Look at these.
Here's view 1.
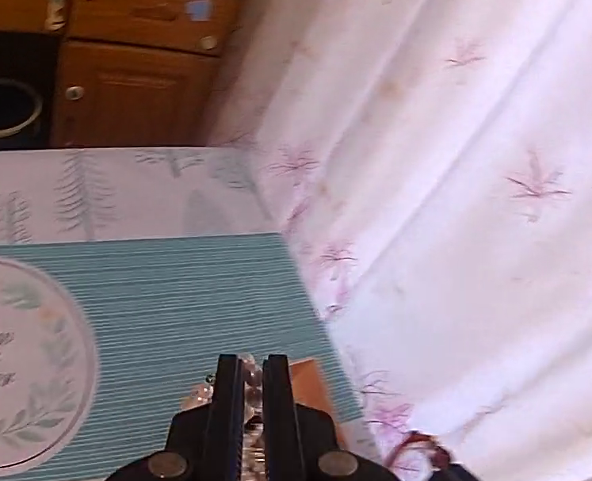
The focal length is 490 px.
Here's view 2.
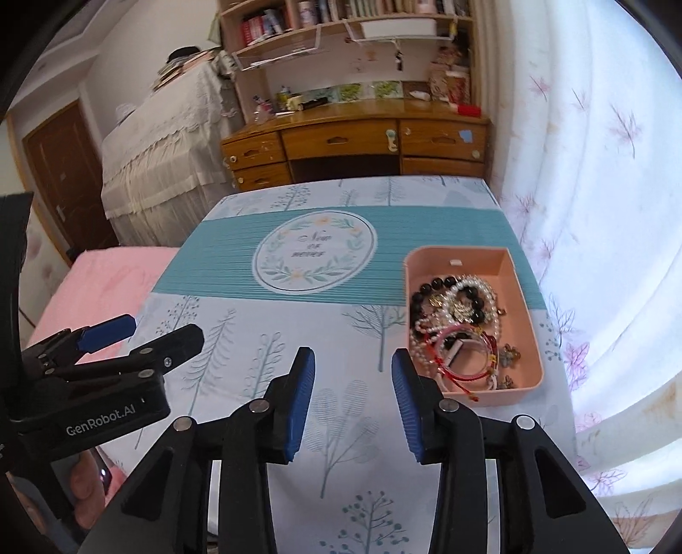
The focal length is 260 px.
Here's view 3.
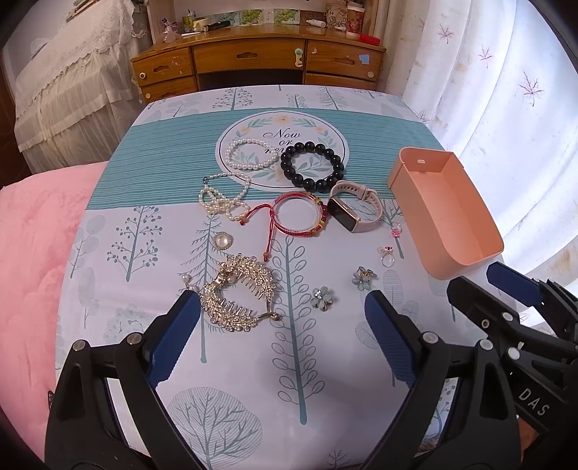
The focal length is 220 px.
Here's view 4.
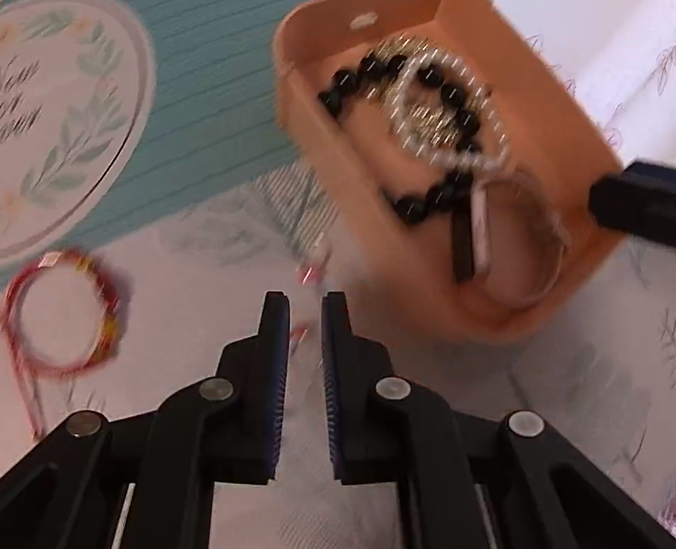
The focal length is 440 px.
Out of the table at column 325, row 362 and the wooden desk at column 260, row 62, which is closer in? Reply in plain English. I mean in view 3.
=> Should be the table.
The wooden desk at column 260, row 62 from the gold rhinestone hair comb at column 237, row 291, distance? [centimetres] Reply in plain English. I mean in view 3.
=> About 113.0 centimetres, straight-line.
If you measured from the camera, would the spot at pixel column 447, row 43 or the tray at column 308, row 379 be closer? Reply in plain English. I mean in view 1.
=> The tray at column 308, row 379 is the nearer one.
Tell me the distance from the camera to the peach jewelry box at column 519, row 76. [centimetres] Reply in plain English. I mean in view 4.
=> 22.6 centimetres.
